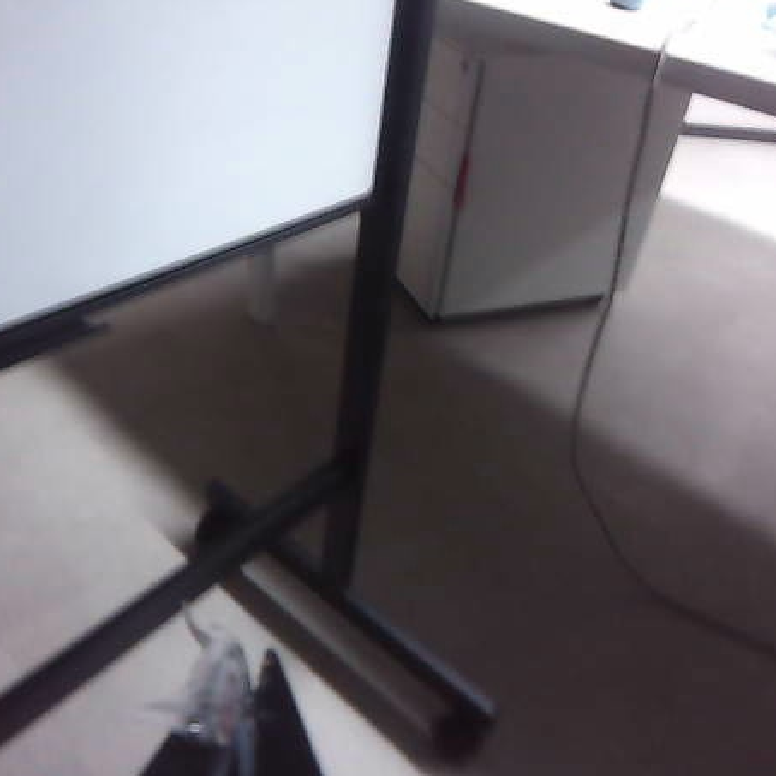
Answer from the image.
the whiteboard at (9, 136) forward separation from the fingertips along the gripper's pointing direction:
375 millimeters
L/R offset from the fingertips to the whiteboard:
168 millimeters to the left
